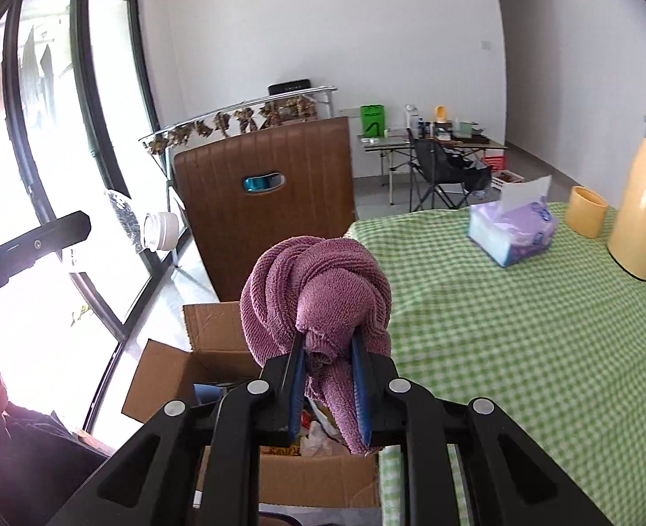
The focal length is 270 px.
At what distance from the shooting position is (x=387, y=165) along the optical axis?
2234 mm

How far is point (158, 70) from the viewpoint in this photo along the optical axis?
1.51 m

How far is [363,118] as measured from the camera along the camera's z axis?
201.8 centimetres

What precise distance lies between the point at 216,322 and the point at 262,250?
0.816ft

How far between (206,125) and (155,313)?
137.2 centimetres

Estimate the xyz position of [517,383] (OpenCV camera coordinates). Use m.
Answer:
(0.204, 0.127, 0.215)

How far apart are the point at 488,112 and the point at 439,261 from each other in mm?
2566

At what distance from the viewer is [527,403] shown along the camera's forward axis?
194 mm

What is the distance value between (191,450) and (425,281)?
1.155ft

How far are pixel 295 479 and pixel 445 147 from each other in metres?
2.03

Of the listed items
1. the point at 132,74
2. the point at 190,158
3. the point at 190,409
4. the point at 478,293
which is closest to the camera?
the point at 190,409

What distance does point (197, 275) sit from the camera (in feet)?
5.84

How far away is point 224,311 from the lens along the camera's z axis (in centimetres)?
41.1

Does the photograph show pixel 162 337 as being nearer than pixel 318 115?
Yes

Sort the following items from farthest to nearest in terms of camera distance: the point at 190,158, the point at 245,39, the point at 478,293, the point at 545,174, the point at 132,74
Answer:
the point at 545,174
the point at 245,39
the point at 132,74
the point at 190,158
the point at 478,293

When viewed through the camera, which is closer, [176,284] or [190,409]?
[190,409]

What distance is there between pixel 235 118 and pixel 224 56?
742mm

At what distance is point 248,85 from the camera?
6.198 ft

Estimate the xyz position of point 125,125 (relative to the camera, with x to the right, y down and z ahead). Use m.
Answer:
(-1.407, -0.970, 1.394)

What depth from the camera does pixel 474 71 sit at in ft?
5.74

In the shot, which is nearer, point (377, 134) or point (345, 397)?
point (345, 397)

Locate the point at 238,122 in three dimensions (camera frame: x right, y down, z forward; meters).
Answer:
(-0.595, -0.979, 1.682)

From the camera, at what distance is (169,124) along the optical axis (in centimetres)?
182.0
